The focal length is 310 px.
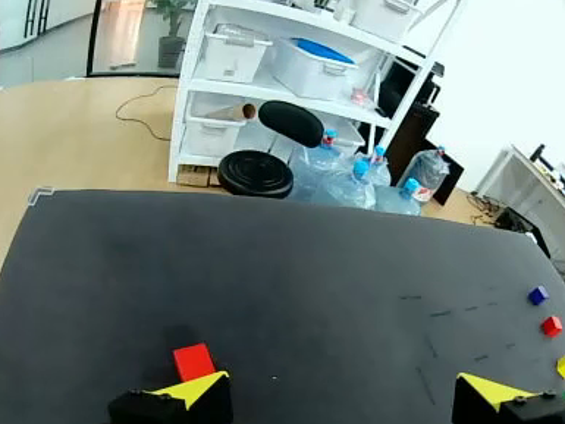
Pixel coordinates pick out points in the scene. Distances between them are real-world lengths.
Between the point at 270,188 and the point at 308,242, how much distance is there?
799 mm

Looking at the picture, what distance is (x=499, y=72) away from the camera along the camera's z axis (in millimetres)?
1857

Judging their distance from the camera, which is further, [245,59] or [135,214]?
[245,59]

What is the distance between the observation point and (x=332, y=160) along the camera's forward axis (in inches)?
54.43

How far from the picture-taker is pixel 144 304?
0.282m

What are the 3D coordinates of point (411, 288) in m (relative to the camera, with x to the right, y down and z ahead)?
(0.182, 0.106, 0.400)

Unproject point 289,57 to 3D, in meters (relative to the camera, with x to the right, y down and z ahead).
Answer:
(0.004, -0.774, 1.415)

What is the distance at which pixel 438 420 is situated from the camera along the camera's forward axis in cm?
24.8

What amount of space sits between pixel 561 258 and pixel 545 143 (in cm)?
119.8

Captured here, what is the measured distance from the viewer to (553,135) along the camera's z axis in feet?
6.926

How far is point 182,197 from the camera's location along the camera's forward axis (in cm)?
41.6

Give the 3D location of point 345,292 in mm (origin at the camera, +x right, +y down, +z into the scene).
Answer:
(77, 99, 363)

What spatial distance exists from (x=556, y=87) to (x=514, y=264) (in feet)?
8.687

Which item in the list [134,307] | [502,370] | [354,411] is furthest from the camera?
[502,370]

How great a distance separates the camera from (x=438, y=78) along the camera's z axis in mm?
1939

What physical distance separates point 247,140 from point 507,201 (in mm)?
2696

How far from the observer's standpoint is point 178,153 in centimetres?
150.4

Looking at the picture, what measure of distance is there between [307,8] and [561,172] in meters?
2.563

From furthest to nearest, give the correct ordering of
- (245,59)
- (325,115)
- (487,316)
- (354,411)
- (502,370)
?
(325,115)
(245,59)
(487,316)
(502,370)
(354,411)

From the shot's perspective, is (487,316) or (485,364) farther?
(487,316)

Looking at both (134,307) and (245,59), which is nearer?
(134,307)

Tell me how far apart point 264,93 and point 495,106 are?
1963 millimetres

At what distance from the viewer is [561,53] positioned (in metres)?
1.624
